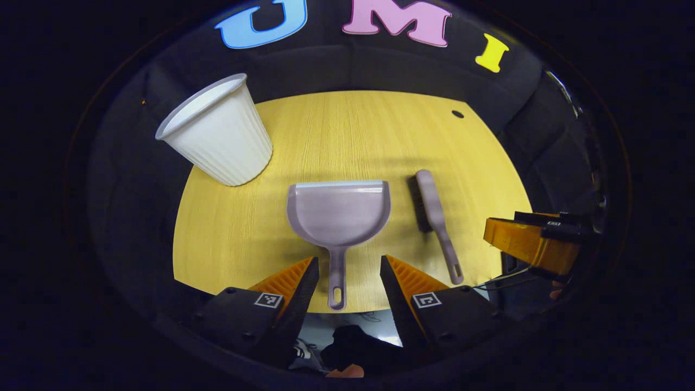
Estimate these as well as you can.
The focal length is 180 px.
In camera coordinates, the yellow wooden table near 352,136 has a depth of 393 mm.
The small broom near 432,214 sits 271 mm from the camera.
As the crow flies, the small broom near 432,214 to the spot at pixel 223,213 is 431 mm.
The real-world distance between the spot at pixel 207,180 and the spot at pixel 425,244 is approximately 564 mm.
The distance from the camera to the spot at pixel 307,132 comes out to 401 mm.
